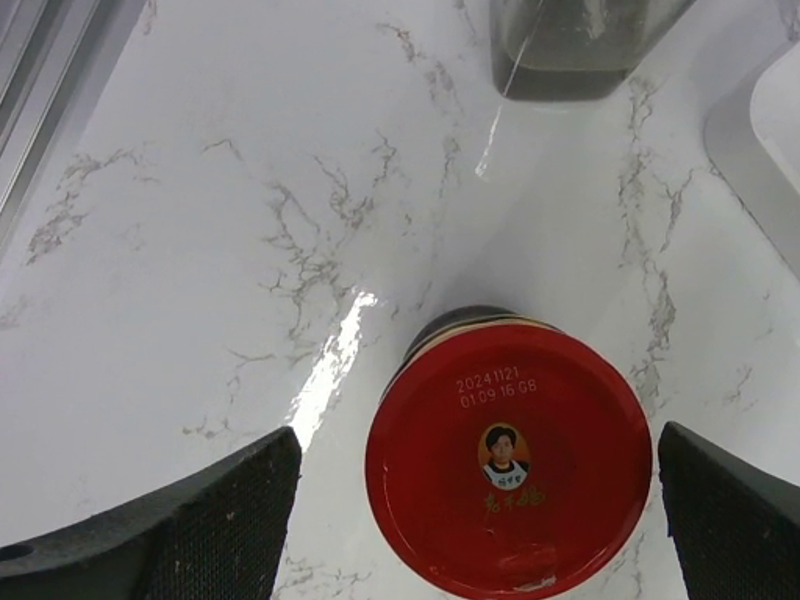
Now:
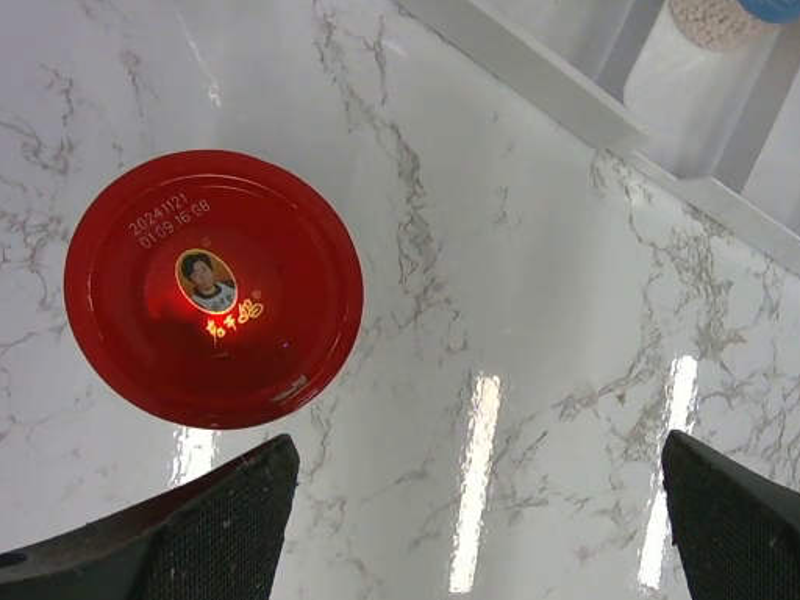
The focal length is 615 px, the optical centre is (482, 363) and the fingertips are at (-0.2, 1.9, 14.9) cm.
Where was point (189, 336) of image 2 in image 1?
[466, 502]
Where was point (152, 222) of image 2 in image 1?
[478, 385]
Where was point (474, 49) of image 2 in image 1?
[774, 228]
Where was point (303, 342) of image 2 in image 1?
[566, 546]
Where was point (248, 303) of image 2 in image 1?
[532, 489]
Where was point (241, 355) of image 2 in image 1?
[505, 536]
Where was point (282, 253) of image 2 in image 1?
[583, 453]
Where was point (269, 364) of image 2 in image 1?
[527, 554]
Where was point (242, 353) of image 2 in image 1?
[507, 535]
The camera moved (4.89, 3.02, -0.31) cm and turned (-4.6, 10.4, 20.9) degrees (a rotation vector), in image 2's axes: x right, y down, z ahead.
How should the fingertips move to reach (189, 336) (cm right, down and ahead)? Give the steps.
Match in image 1: (466, 502)
Lens distortion: small
Without the rotation = (466, 502) rotated by (4.6, -10.4, -20.9) degrees = (398, 470)
Disparity in x = 398 - 189 = 209 px
Pixels from centre = 398 - 482 = -84 px
Depth = (focal length · move right - pixels from centre · move ahead) / disparity = (615 · 4.89 - (-84) · (-0.31)) / 209 = (3007.35 - 26.04) / 209 = 2981.31 / 209 = 14.3 cm
Right of the camera = (x - centre x) · depth / focal length = (189 - 482) · 14.3 / 615 = -6.8 cm
Down from the camera = (y - centre y) · depth / focal length = (336 - 363) · 14.3 / 615 = -0.6 cm
From the fingertips = (right, down, depth) - fingertips = (-6.8, -0.6, 14.3) - (-0.2, 1.9, 14.9) = (-6.6, -2.5, -0.6) cm
If I closed now, would that point be between the fingertips? no
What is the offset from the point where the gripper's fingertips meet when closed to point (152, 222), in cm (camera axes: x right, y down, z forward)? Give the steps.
Match in image 1: (478, 385)
Lens distortion: small
Without the rotation = (478, 385) rotated by (4.6, -10.4, -20.9) degrees = (367, 357)
Disparity in x = 367 - 152 = 215 px
Pixels from centre = 367 - 482 = -115 px
Depth = (focal length · move right - pixels from centre · move ahead) / disparity = (615 · 4.89 - (-115) · (-0.31)) / 215 = (3007.35 - 35.65) / 215 = 2971.7 / 215 = 13.8 cm
Right of the camera = (x - centre x) · depth / focal length = (152 - 482) · 13.8 / 615 = -7.4 cm
Down from the camera = (y - centre y) · depth / focal length = (222 - 363) · 13.8 / 615 = -3.2 cm
From the fingertips = (right, down, depth) - fingertips = (-7.4, -3.2, 13.8) - (-0.2, 1.9, 14.9) = (-7.2, -5.1, -1.1) cm
If I closed now, would that point be between the fingertips? no
